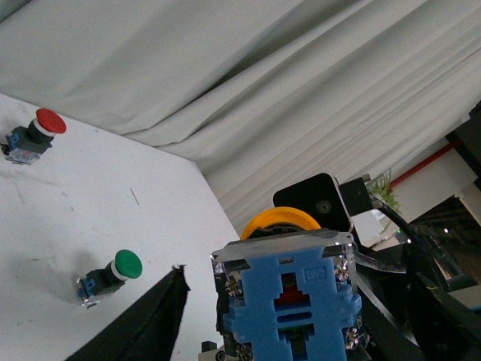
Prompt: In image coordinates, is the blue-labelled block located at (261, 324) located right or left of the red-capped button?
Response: Right

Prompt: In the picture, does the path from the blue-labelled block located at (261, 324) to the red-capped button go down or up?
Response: Up

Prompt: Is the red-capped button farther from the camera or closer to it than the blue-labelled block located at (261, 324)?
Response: Farther

